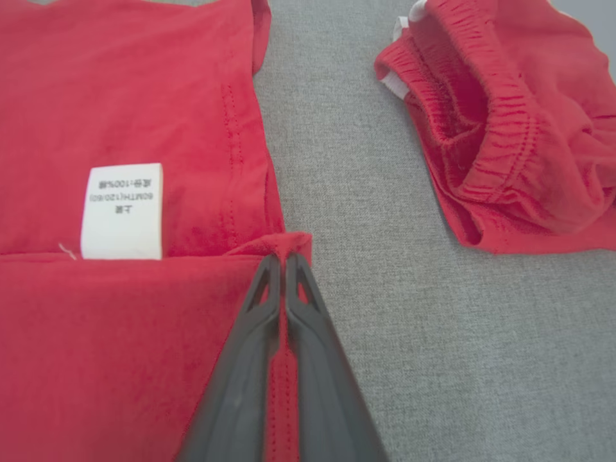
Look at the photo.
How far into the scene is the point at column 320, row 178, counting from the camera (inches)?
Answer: 6.2 in
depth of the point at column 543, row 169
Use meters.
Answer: 0.122 m
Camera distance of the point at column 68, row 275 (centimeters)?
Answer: 10.6 cm
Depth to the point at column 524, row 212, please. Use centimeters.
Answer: 14.3 cm
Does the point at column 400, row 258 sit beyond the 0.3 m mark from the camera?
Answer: no
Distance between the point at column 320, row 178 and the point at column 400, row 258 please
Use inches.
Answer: 2.1 in
